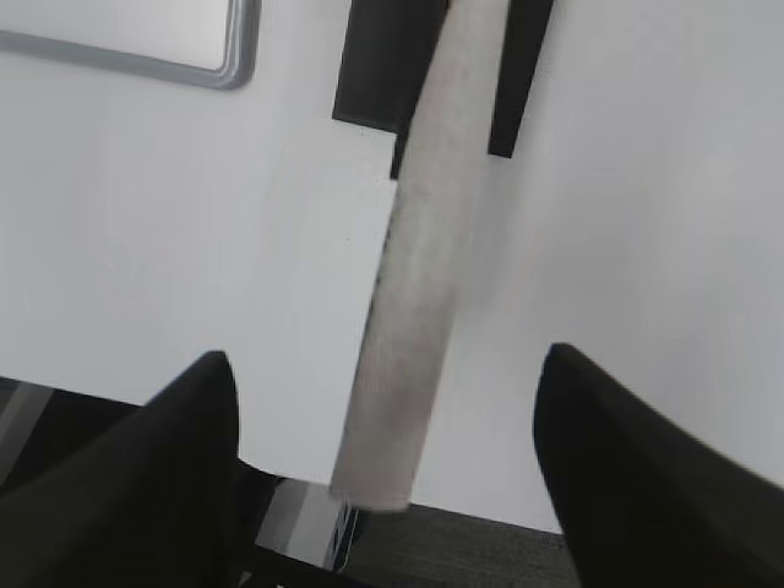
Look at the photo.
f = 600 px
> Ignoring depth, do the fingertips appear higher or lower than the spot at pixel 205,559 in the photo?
Higher
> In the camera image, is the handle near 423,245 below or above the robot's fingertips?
Above
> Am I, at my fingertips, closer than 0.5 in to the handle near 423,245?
No
